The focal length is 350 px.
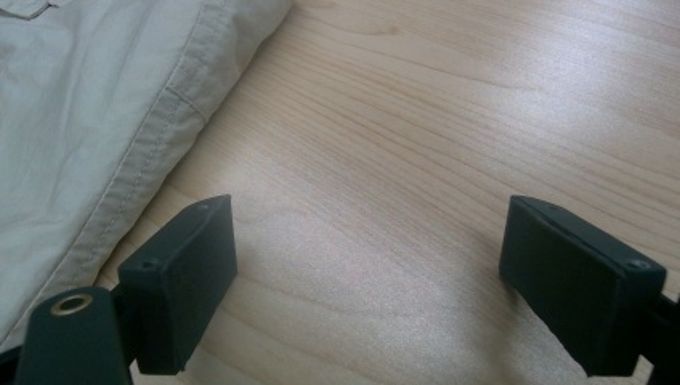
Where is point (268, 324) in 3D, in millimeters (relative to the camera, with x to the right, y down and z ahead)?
(-19, 36, 94)

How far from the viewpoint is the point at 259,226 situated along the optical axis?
10.8 cm

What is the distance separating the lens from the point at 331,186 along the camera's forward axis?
115 mm

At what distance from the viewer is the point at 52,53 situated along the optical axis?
0.397ft

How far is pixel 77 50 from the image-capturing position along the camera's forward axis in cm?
11.0

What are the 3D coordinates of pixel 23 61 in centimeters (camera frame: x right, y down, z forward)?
(-11.2, -4.7, 12.3)

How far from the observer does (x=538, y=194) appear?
114 mm

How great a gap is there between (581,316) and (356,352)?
0.052 meters

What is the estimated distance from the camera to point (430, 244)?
0.346 ft

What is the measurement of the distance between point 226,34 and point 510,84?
0.109m

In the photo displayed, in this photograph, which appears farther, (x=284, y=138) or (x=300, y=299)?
(x=284, y=138)

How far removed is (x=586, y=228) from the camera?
0.069 meters

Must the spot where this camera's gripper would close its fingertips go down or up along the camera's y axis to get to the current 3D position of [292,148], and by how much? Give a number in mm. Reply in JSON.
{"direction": "up", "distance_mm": 24}

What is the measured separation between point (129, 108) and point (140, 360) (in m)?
0.068

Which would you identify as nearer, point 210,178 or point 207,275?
point 207,275

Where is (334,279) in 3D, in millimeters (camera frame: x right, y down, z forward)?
(-1, 25, 100)

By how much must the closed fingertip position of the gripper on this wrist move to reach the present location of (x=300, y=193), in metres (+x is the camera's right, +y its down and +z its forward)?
(-0.021, -0.008, 0.002)

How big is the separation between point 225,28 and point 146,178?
55 mm

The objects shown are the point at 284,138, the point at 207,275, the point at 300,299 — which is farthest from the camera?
the point at 284,138

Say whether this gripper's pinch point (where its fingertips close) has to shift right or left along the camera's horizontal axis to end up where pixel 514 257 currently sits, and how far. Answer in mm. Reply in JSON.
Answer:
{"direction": "right", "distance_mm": 34}

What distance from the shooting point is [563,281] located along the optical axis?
68 millimetres

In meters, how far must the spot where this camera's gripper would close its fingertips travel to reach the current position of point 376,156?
0.023

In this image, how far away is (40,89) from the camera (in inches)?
4.59

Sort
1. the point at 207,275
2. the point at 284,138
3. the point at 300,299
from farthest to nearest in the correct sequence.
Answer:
the point at 284,138 > the point at 300,299 > the point at 207,275

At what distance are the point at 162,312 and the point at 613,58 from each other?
0.614 feet

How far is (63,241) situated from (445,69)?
14.0 cm

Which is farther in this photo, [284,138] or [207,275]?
[284,138]
